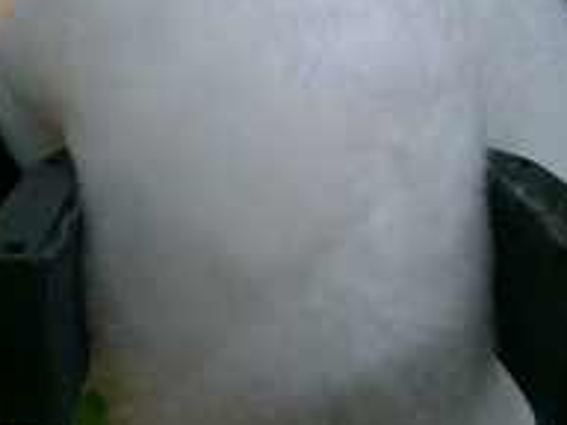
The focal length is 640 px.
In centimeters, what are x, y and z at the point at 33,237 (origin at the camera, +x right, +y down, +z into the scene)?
(-3.0, 0.3, 7.4)

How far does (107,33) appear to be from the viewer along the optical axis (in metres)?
0.102

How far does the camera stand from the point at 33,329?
71 mm

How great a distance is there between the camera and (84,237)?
0.283 feet

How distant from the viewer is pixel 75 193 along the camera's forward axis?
0.087 meters

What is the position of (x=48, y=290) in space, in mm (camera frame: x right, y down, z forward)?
(-27, 9, 71)

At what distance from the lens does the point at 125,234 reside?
8.3 centimetres

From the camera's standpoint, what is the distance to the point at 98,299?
0.282ft

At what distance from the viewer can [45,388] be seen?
0.074 meters

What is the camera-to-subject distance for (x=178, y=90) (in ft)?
0.302

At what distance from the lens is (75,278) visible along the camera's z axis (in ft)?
0.269

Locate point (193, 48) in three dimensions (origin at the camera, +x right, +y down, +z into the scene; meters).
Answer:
(-0.014, -0.025, 0.094)

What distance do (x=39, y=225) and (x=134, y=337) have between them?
0.068ft
